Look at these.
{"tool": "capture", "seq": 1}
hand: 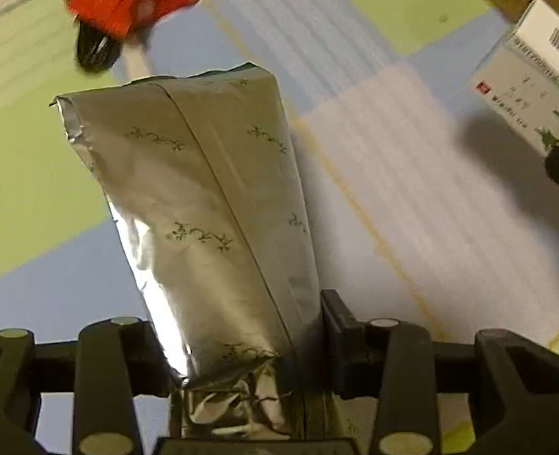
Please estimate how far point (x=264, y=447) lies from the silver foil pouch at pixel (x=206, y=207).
around 63 millimeters
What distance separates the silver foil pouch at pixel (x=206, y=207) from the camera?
around 115 millimeters
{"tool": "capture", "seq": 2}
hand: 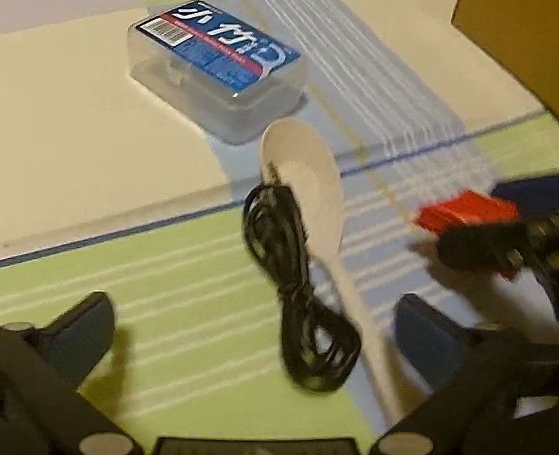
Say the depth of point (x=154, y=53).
around 234 millimeters
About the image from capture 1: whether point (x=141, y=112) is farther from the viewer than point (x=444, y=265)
no
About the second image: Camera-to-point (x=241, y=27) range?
around 247 millimeters
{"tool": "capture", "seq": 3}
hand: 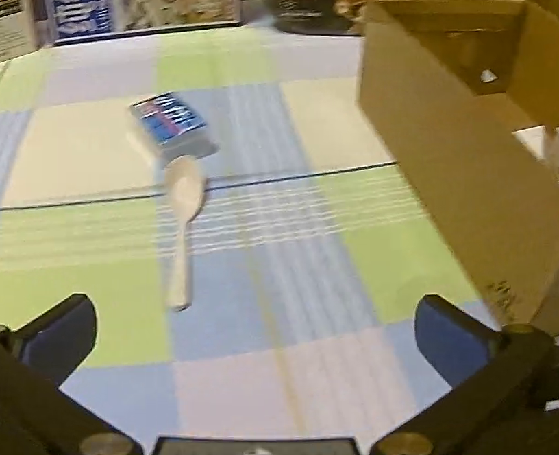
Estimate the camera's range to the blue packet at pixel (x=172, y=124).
around 462 millimeters
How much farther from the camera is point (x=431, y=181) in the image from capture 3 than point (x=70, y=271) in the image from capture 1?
182 millimeters
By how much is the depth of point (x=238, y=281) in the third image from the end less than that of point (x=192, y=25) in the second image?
130 millimeters
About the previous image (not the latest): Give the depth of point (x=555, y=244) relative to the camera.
around 145 millimeters
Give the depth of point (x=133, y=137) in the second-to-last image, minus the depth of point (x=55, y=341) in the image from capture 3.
116 millimeters
